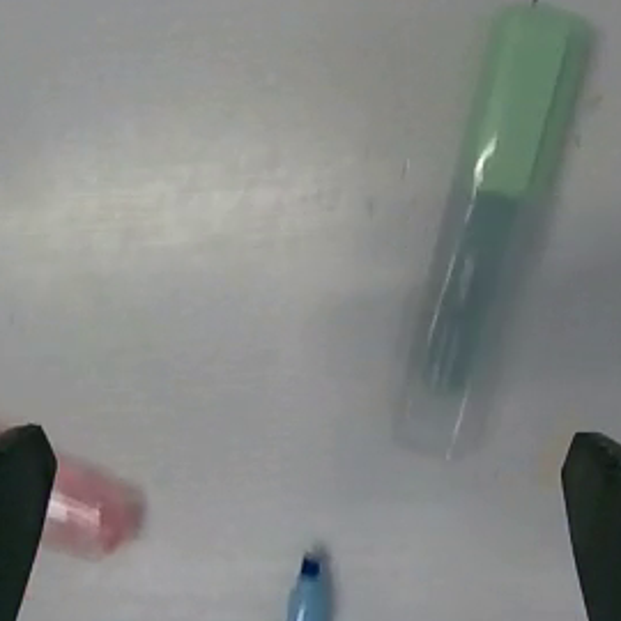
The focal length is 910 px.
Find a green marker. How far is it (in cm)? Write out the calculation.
Pixel: (534, 72)
Edge pixels: (436, 449), (550, 8)
Size in the image = √((550 - 436)² + (449 - 8)²) = 455 px
Actual size ≈ 11.9 cm
Distance from the camera = focal length × actual size / size in the image = 910 × 11.9 / 455 = 23.8 cm
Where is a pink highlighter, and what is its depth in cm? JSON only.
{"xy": [95, 514], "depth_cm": 26.7}
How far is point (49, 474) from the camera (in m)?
0.16
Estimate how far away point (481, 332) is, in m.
0.24
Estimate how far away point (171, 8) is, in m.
0.24
